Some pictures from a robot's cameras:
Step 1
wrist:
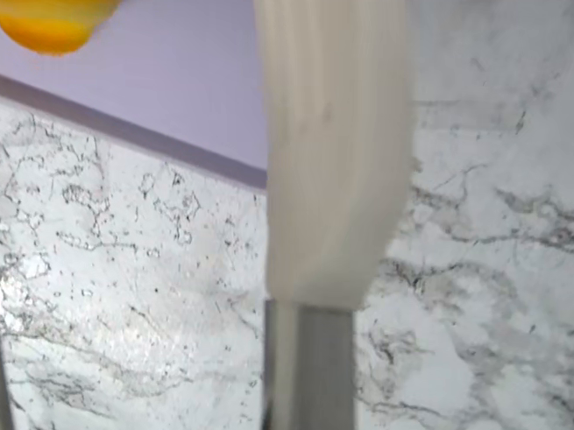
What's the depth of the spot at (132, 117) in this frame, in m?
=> Its depth is about 0.259 m.
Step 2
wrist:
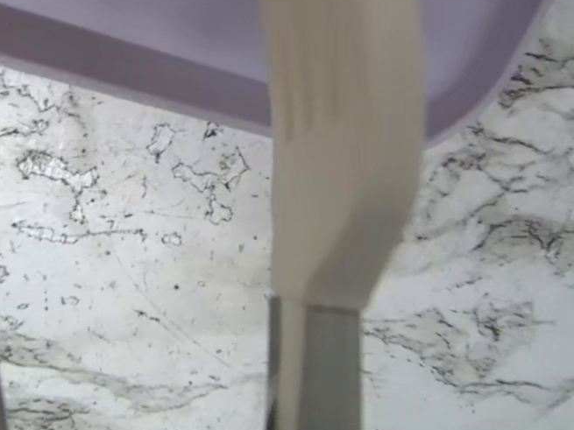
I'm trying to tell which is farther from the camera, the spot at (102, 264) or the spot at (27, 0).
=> The spot at (102, 264) is further away.
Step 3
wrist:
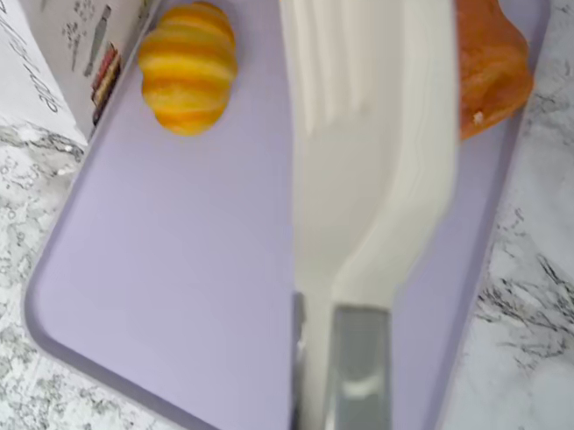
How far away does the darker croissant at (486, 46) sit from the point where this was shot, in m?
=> The camera is 0.411 m from the darker croissant at (486, 46).
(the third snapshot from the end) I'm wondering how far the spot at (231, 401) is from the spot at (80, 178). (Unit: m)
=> Around 0.127 m, point to point.
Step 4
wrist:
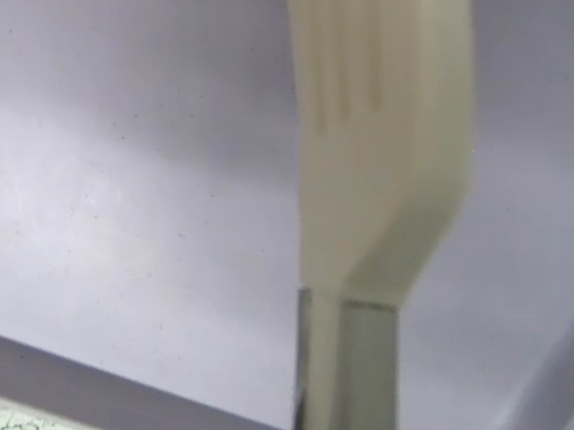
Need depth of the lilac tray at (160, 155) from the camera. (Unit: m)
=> Roughly 0.139 m from the viewpoint.
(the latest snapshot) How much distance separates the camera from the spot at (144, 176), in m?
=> The spot at (144, 176) sits about 0.141 m away.
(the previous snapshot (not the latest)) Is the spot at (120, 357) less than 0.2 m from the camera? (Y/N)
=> N.
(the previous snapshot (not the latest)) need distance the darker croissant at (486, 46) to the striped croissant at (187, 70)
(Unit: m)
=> They're about 0.196 m apart.
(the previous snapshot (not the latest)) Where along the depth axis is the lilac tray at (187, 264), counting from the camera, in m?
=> It's about 0.400 m away.
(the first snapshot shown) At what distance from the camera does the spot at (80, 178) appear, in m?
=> Roughly 0.261 m from the viewpoint.
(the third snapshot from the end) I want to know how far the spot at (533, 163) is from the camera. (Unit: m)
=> 0.205 m from the camera.
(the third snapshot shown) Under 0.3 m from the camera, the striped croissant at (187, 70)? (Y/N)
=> N.
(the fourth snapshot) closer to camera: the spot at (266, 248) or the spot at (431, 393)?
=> The spot at (266, 248).
